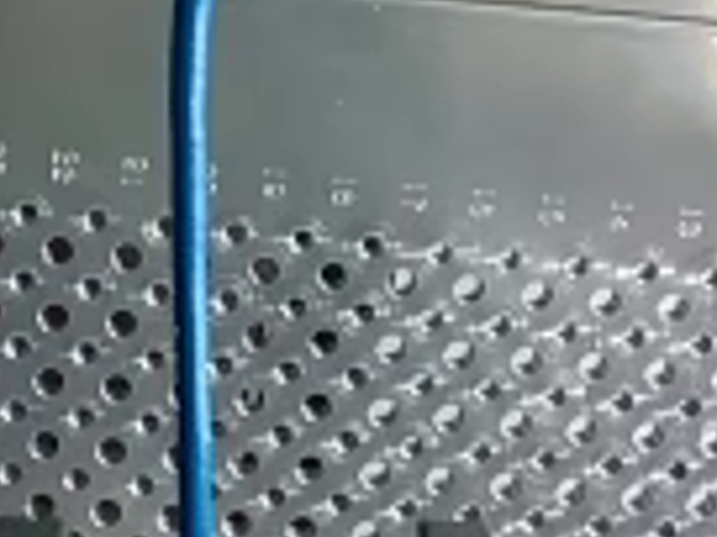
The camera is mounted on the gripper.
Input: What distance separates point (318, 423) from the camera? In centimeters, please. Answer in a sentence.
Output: The distance between the lens and point (318, 423) is 47.1 cm.
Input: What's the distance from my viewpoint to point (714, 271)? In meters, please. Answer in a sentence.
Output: The range from the camera to point (714, 271) is 0.473 m.
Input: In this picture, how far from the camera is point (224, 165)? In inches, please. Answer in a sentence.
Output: In this image, the depth of point (224, 165) is roughly 17.7 in.
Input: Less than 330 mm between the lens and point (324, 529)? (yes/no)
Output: no
